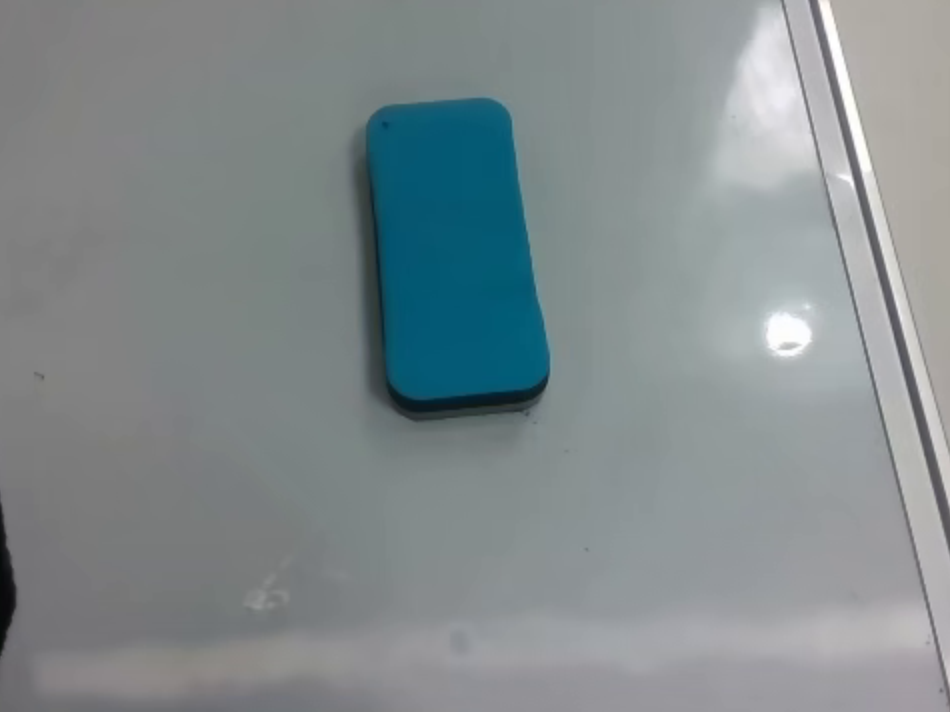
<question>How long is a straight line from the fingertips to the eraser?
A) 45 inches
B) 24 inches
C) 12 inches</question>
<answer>C</answer>
